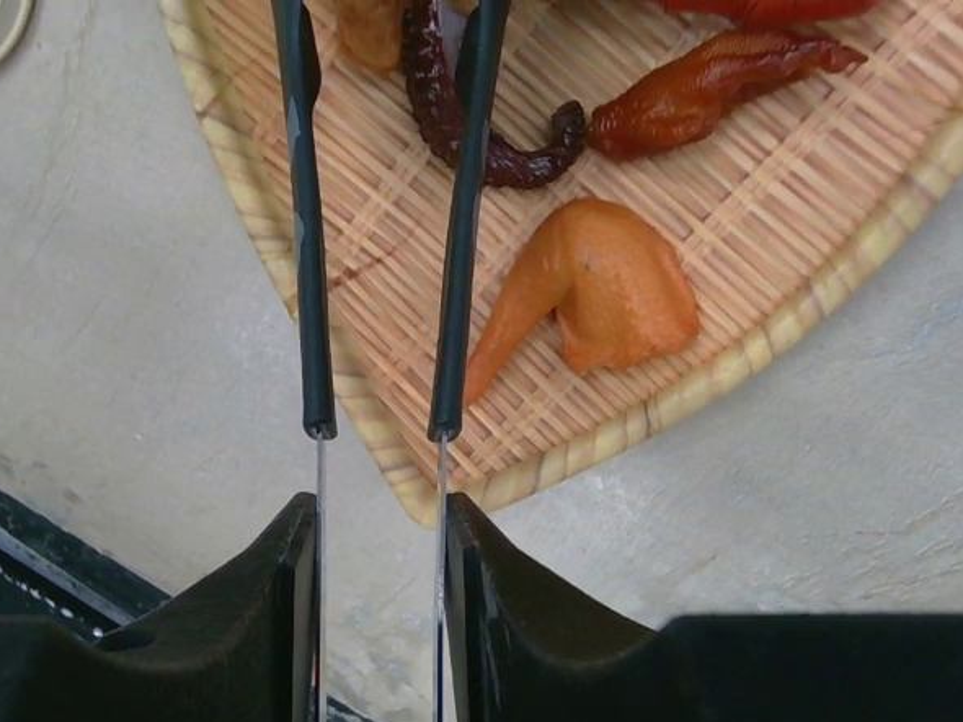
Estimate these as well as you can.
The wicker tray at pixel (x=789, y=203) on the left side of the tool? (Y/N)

N.

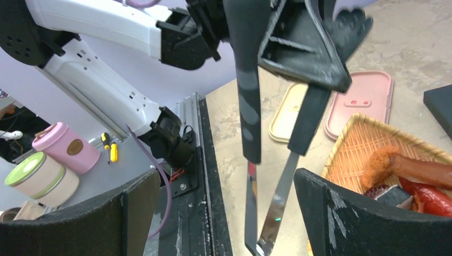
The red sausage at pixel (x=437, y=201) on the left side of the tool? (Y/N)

N.

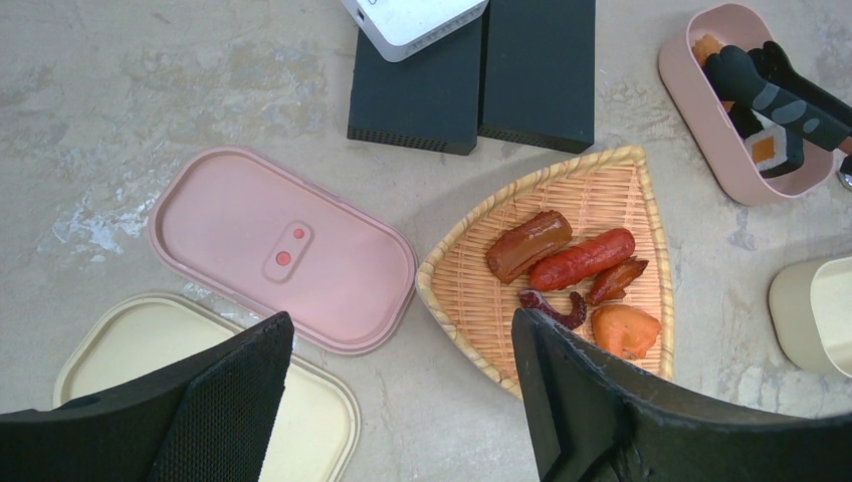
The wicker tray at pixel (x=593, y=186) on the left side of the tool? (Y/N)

N.

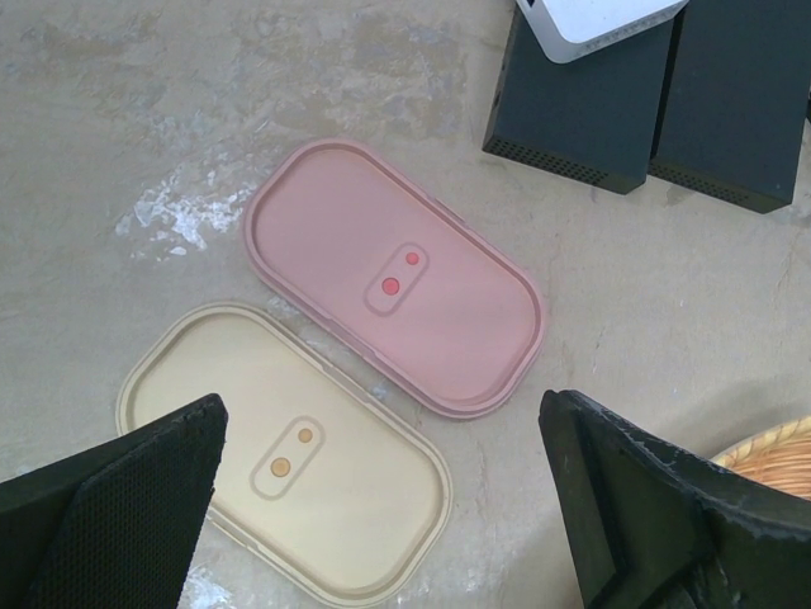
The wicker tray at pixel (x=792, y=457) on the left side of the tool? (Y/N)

N.

